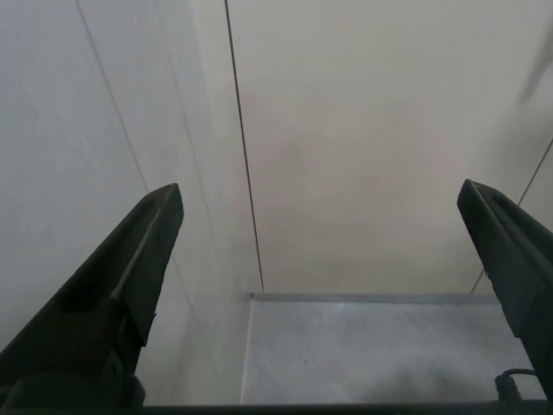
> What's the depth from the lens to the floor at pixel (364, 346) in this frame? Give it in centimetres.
I'd say 75.2 centimetres.
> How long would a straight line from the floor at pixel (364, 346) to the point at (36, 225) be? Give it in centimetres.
About 71.1 centimetres.
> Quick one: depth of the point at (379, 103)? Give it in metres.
The point at (379, 103) sits about 0.441 metres away.
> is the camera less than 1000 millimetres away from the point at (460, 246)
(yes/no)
Yes
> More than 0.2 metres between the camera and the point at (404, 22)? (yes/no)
Yes
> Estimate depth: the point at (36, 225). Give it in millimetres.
Its depth is about 160 millimetres.
